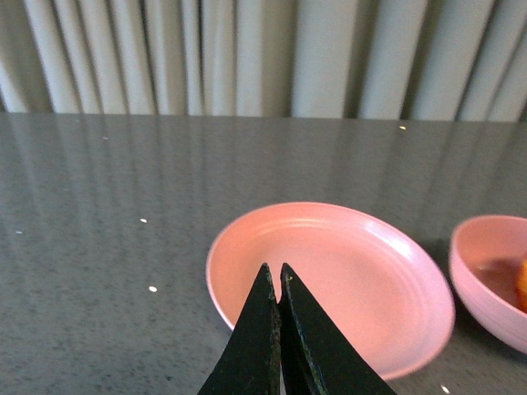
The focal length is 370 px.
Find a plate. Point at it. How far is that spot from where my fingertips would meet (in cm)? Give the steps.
Where the fingertips would meet: at (266, 269), depth ~ 10.2 cm
Plate: at (377, 285), depth ~ 31.6 cm
Ahead = object depth - fingertip depth = 31.6 - 10.2 = 21.4 cm
Right of the fingertips ~ 11.6 cm
Down from the fingertips ~ 5.9 cm
Straight-line distance = sqrt(ahead**2 + right**2 + down**2) = sqrt(21.4**2 + 11.6**2 + 5.9**2) = 25.0 cm
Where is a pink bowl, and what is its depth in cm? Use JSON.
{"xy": [489, 244], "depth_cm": 32.5}
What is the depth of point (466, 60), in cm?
61.8
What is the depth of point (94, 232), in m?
0.384
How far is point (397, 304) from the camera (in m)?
0.297
